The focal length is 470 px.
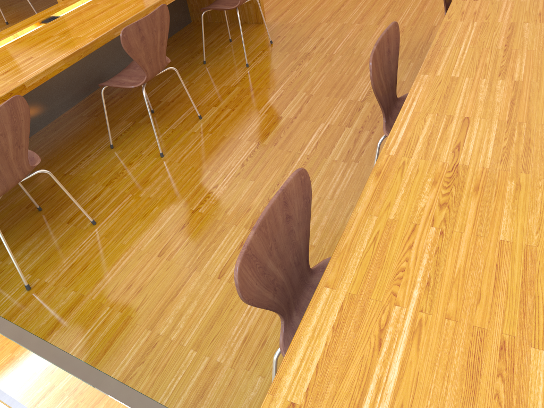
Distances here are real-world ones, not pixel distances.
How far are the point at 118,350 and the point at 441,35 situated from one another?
170 cm

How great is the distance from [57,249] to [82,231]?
0.14 meters

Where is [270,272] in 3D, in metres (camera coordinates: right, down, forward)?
(0.00, 0.16, 1.09)

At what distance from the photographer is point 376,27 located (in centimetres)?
357

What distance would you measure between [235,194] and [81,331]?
0.90 metres

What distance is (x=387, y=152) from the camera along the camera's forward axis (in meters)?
1.31

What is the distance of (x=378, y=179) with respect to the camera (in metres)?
1.23

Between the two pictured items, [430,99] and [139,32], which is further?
[139,32]

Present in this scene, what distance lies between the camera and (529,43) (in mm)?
1700

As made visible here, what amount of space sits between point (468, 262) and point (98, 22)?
2400 millimetres

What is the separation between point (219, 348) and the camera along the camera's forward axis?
1609 mm

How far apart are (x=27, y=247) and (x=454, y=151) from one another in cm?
187

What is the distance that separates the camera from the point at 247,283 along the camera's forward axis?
0.98 m

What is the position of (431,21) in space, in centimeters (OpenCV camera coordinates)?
(119, -136, 351)

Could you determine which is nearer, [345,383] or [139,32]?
[345,383]

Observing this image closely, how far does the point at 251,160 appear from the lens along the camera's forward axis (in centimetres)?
245

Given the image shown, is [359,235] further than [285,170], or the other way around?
[285,170]

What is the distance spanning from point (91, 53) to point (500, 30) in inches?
103

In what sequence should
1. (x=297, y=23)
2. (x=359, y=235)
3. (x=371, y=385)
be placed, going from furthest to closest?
(x=297, y=23) → (x=359, y=235) → (x=371, y=385)

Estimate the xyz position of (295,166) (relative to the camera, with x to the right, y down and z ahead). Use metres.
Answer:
(0.12, -0.19, 2.35)

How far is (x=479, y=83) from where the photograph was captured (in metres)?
1.54

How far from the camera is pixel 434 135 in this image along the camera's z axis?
135cm

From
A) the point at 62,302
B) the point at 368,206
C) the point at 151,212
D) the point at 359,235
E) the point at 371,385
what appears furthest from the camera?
the point at 151,212
